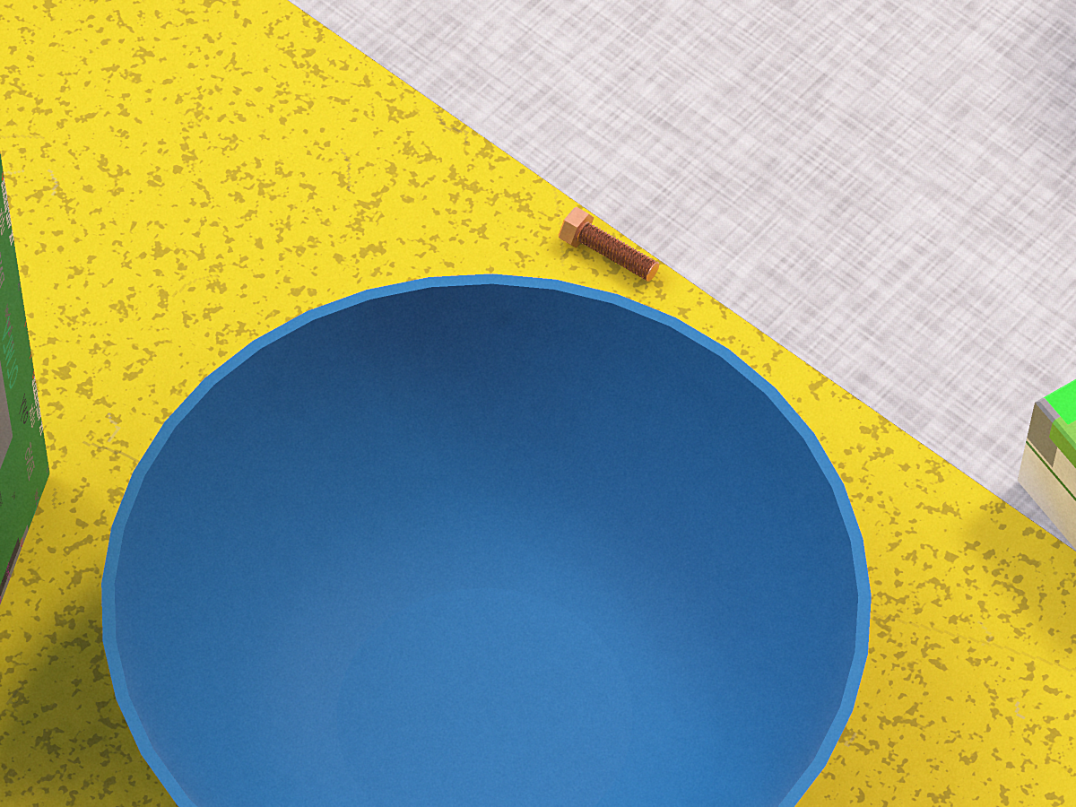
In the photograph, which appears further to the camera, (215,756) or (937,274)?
(937,274)

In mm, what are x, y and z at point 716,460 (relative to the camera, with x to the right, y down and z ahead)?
(44, 14, 983)

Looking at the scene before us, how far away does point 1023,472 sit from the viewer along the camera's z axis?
1020 mm

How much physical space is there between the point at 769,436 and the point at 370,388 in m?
0.100

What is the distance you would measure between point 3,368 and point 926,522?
0.237 metres

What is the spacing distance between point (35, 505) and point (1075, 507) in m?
0.260

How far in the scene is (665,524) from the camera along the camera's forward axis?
994 mm

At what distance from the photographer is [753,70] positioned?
3.597 feet

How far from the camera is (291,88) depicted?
1.090m

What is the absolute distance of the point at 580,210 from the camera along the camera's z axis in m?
1.059

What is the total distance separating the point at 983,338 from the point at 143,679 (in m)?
0.249

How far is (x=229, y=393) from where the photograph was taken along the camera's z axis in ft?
3.170

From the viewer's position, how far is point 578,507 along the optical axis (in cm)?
100.3

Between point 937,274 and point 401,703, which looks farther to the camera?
point 937,274

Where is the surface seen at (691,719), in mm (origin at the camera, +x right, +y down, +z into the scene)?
(37, 76, 978)

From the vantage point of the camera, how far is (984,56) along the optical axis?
1101 mm

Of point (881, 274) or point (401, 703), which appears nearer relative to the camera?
point (401, 703)

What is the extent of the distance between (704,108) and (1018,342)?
0.110m

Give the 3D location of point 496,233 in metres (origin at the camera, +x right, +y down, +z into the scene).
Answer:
(-0.011, -0.045, 1.065)

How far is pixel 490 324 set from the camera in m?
0.987

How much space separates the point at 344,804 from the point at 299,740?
2.0 centimetres
